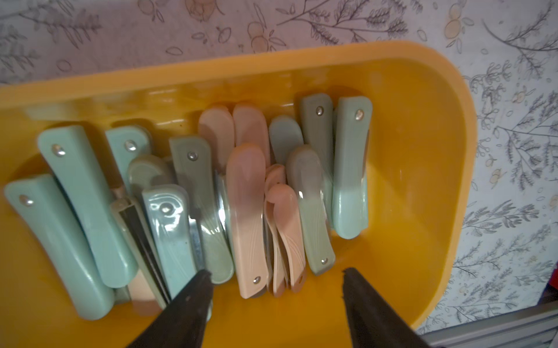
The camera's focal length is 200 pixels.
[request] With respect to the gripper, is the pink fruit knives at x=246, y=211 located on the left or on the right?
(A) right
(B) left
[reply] (B)
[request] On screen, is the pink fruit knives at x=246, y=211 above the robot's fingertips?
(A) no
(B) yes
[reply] (B)
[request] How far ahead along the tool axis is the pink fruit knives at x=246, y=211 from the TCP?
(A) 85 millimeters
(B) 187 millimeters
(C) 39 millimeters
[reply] (C)
